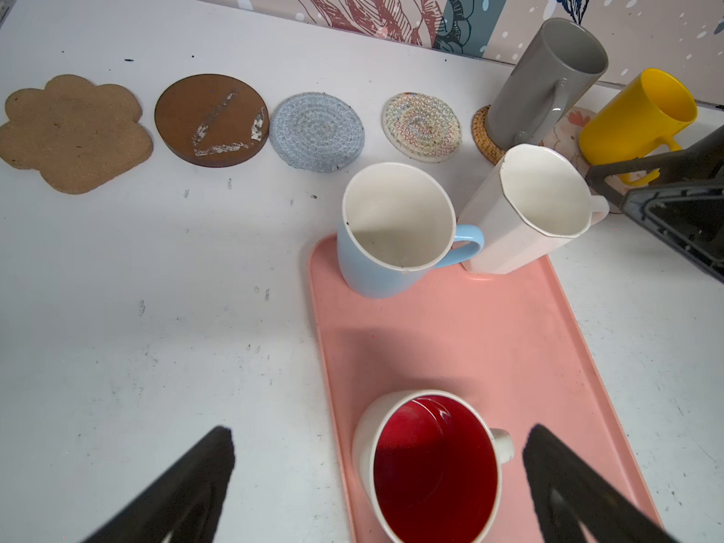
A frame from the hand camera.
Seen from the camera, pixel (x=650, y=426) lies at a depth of thirty-one centimetres.
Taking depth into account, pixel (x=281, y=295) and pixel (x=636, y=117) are forty-five centimetres apart.
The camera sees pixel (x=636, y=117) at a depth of thirty-five centimetres.
